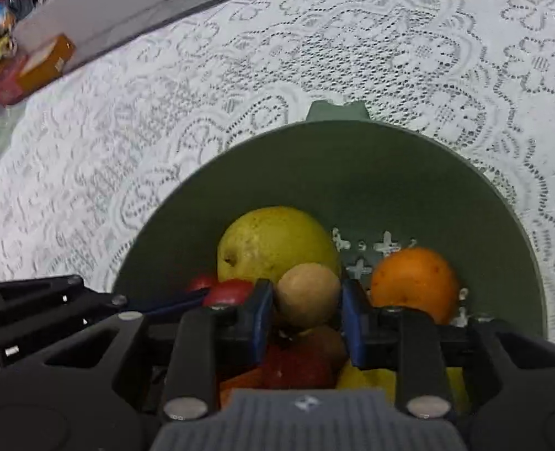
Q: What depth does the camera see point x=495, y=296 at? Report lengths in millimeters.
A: 158mm
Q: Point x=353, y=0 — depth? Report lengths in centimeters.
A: 37.5cm
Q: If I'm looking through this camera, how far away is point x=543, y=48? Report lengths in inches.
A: 10.0in
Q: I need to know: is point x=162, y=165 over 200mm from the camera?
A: yes
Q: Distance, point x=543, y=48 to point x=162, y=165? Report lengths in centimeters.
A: 34.2cm
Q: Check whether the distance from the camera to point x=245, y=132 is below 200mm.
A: no
